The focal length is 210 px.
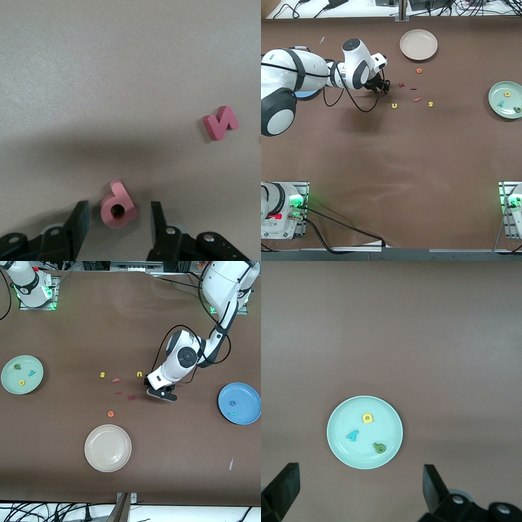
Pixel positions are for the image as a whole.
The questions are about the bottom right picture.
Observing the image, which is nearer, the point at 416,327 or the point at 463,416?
the point at 416,327

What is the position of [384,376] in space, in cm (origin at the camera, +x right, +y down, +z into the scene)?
(-2.0, -4.1, 55.5)

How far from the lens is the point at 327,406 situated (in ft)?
1.822

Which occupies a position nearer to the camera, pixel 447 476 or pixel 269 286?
pixel 269 286

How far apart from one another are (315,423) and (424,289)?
0.450 metres

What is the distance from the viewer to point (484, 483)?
60.6 cm

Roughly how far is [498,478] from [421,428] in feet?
0.864

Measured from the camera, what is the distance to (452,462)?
0.594m

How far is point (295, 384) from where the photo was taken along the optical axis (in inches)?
21.37

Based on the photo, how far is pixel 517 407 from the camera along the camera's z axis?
0.586 metres

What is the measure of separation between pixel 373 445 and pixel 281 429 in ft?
0.845

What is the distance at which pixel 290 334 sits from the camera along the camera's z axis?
52.7cm

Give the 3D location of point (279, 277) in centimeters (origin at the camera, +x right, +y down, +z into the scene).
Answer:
(-28.3, -28.6, 50.9)

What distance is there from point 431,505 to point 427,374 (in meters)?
0.455

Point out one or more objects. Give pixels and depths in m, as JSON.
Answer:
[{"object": "green plate", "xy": [340, 424], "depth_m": 0.556}]

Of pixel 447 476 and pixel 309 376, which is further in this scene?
pixel 447 476

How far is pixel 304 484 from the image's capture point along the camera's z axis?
1.896 ft

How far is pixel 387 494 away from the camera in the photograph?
594mm
